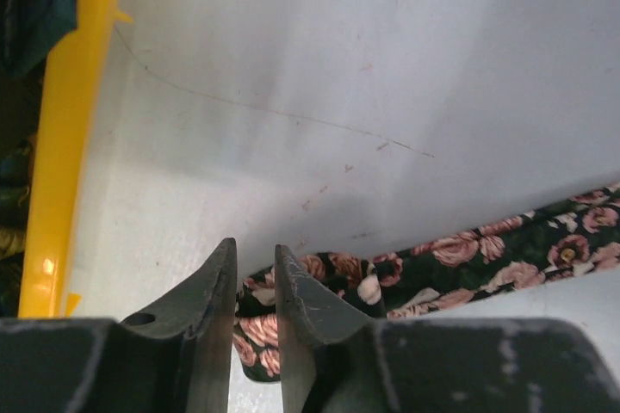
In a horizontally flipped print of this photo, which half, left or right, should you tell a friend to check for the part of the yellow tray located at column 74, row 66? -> right
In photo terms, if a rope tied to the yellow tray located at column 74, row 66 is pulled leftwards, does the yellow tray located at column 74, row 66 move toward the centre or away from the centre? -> away from the centre
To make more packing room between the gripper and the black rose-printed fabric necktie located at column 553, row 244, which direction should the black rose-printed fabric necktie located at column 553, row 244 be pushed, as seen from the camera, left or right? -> right
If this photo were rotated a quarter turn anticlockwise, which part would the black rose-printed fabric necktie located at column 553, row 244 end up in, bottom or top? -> top
